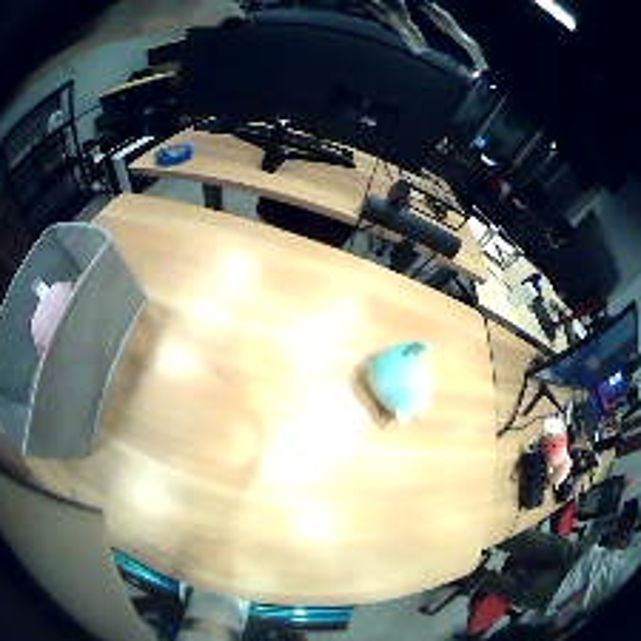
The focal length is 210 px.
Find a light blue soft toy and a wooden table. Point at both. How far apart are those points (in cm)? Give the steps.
Light blue soft toy: at (403, 380), depth ≈ 31.3 cm
Wooden table: at (280, 428), depth ≈ 30.7 cm
Gap across the image ≈ 20.6 cm
Depth gap = 31.3 - 30.7 = 0.6 cm
Straight-line distance = √(gap across the image² + depth gap²) = √(20.6² + 0.6²) = 20.6 cm
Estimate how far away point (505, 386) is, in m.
0.543
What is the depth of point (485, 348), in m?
0.526
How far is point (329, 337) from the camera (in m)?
0.406
